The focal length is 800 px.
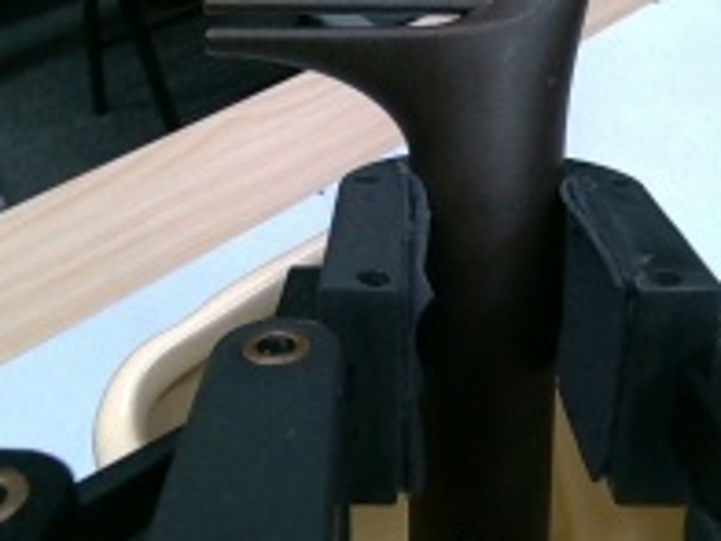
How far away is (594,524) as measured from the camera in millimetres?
184

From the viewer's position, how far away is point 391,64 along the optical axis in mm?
95

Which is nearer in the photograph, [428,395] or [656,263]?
[656,263]

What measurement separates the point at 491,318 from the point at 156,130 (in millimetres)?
1369

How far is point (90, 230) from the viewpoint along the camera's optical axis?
326 millimetres

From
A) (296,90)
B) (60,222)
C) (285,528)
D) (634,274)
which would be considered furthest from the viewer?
(296,90)

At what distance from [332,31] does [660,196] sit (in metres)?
0.216

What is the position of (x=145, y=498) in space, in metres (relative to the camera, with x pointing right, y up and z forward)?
(-0.019, -0.020, 0.074)

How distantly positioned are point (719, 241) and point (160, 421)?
0.700 feet

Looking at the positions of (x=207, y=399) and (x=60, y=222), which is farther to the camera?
(x=60, y=222)

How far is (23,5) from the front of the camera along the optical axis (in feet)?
5.691

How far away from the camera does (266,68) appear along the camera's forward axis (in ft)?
4.885

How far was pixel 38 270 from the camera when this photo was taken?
313mm

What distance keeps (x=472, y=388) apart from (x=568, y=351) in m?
0.013

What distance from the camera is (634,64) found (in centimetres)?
33.9

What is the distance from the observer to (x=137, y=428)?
0.366 feet

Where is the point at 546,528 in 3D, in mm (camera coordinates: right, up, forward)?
(26, -35, 110)

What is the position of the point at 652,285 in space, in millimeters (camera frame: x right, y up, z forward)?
(29, -1, 76)

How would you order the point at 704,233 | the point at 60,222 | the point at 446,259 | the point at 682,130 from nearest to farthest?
the point at 446,259, the point at 704,233, the point at 682,130, the point at 60,222

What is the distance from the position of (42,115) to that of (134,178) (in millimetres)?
1223

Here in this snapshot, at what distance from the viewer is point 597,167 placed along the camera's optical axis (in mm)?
104

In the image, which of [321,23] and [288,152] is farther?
[288,152]

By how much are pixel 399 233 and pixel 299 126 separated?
0.273 meters
